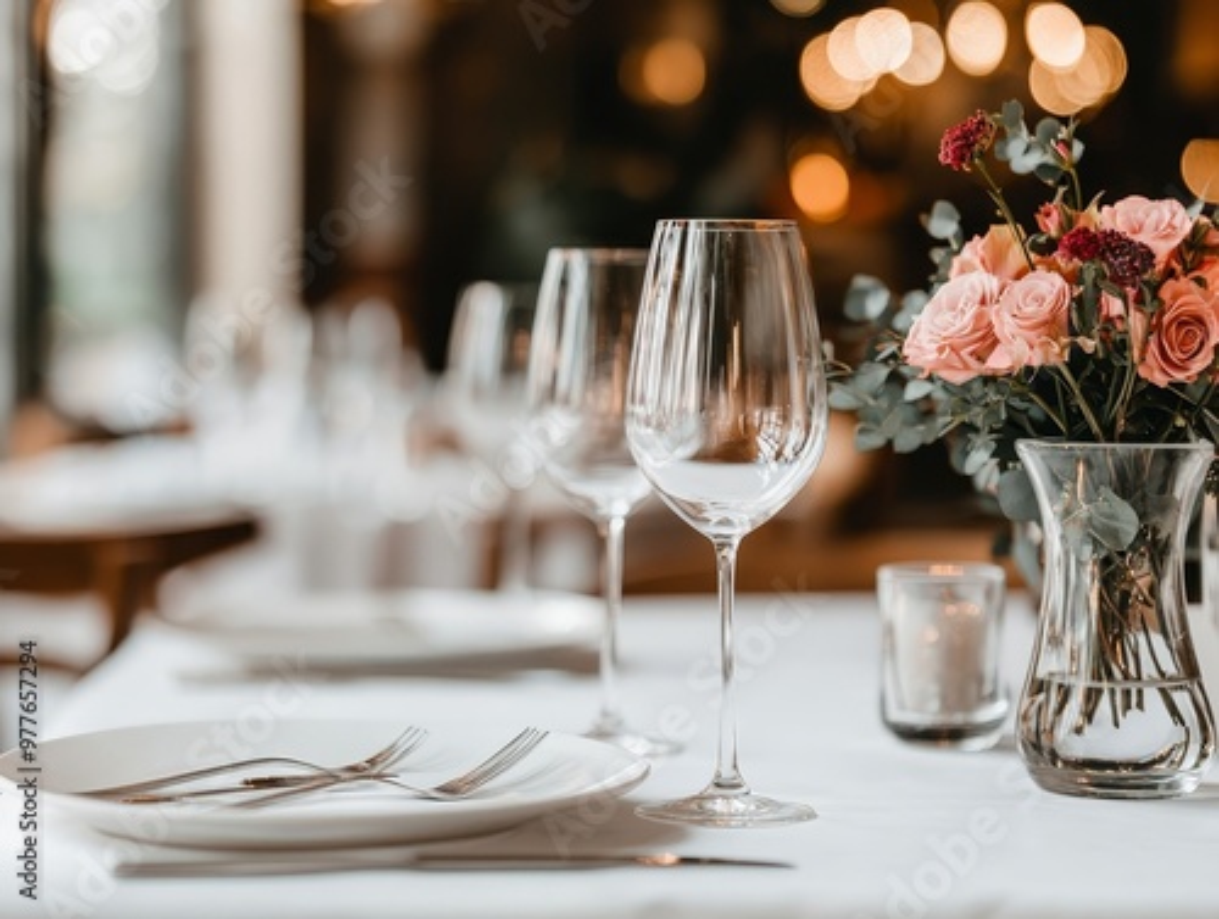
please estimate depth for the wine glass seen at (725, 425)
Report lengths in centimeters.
117.5
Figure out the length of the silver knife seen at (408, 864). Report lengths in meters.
0.240
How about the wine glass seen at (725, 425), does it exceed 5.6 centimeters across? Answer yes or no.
Yes
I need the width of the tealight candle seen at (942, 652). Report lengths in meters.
0.050
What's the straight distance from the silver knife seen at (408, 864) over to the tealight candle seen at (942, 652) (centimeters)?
33.1
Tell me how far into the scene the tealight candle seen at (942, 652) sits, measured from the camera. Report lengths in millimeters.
1346
